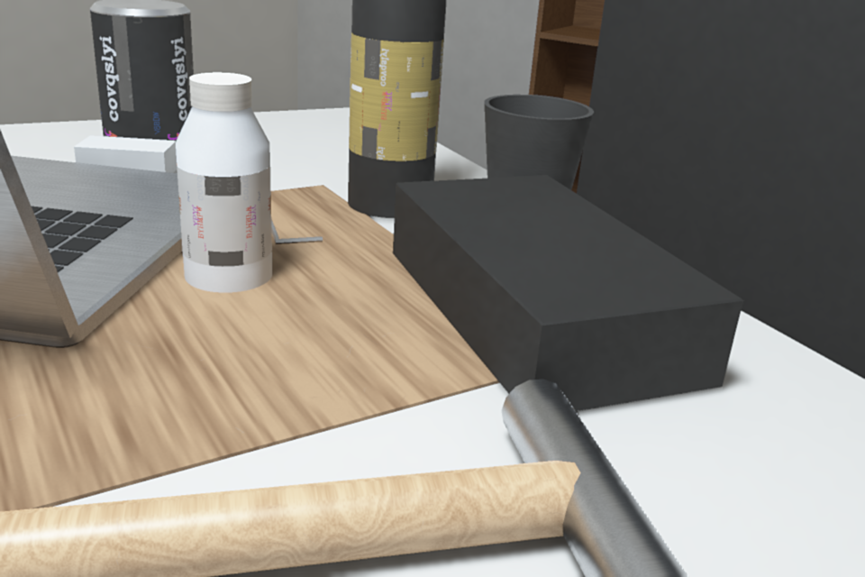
Seen from the camera, of the hex key @ (x=293, y=240) and the bottle @ (x=224, y=187) the further one is the hex key.
Of point (x=93, y=28) and the cup @ (x=535, y=136), the shallower in depth is the cup @ (x=535, y=136).
In this image, point (x=659, y=48) is behind the block @ (x=128, y=153) by roughly thirty centimetres.
As far as I can tell, point (x=488, y=473) is twenty-seven centimetres from the camera.
Point (x=472, y=318) sits thirty-nine centimetres from the camera.
Point (x=592, y=457) has a depth from the camera of twenty-eight centimetres.
The distance between the lens and point (x=74, y=252) is forty-four centimetres.
The z-distance from the camera to point (x=91, y=230) is forty-seven centimetres.
